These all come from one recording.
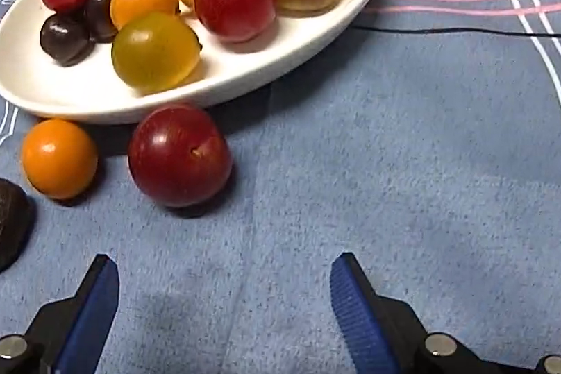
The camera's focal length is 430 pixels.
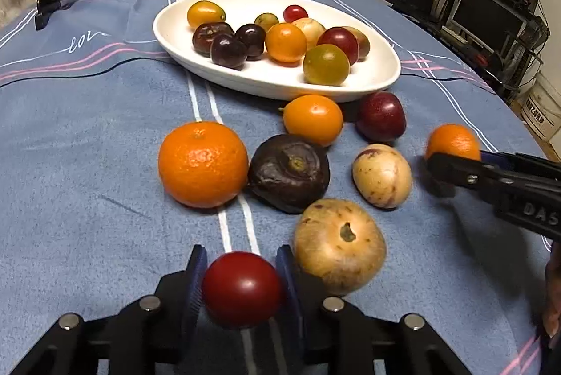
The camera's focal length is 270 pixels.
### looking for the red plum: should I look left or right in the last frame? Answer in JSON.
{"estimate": "right"}

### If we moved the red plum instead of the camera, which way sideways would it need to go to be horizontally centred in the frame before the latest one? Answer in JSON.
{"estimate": "right"}

